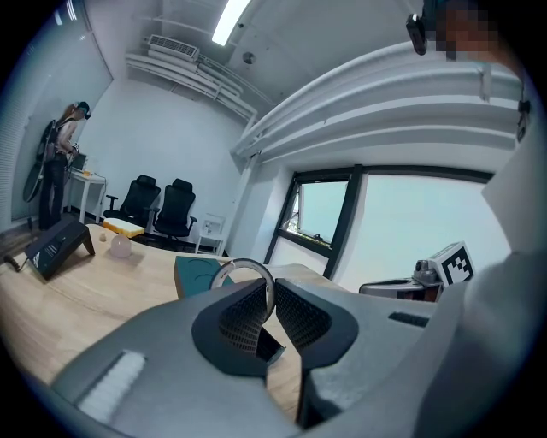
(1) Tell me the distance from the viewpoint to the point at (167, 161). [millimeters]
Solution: Maybe 1732 mm.
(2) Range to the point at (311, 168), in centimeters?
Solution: The depth is 160.3 cm.
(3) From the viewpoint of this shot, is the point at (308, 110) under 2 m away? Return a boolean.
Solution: True
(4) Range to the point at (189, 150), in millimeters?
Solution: About 1918 mm.
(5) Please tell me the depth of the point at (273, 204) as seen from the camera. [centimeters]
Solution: It's 179.8 cm away.
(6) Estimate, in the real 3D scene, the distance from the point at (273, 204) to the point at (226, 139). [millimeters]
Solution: 1743 mm or so.
